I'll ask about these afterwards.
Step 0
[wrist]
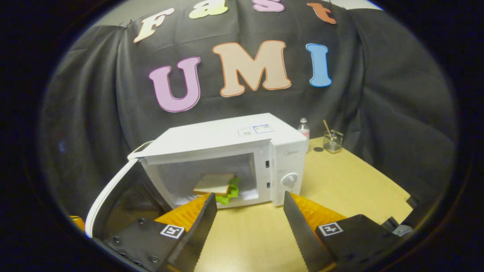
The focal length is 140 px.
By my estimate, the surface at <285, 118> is 698 mm from the camera.
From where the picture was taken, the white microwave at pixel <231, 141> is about 306 mm away.
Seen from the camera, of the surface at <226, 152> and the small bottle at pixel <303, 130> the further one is the small bottle at pixel <303, 130>.
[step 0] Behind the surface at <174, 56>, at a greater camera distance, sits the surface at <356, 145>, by 242 mm.
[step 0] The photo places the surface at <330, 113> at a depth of 696 mm.
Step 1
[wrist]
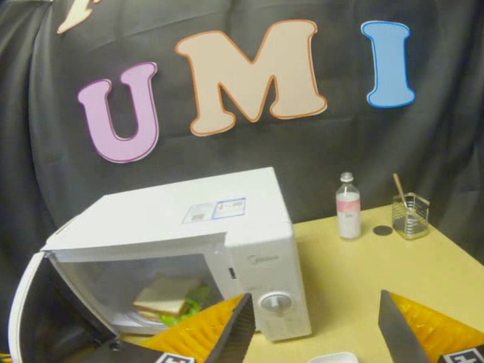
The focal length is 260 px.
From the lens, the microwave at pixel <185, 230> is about 322 mm away.
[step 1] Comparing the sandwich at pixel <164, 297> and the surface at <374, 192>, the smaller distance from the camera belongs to the sandwich at pixel <164, 297>.
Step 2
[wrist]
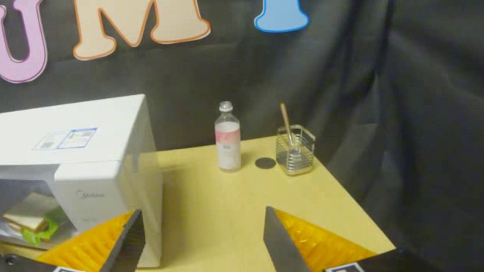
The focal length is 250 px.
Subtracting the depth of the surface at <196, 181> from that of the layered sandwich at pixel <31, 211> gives -269 mm.
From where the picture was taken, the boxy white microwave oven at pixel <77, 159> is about 240 mm away.
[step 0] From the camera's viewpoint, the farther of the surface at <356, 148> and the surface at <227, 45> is the surface at <356, 148>.
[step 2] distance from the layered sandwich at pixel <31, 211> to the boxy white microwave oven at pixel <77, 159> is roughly 239 mm
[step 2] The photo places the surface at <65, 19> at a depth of 435 mm.
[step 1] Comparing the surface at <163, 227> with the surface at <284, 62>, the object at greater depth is the surface at <284, 62>.
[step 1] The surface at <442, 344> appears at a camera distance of 57 mm.
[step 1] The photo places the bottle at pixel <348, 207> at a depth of 563 mm.
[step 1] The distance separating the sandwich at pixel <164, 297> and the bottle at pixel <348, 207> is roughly 454 mm.
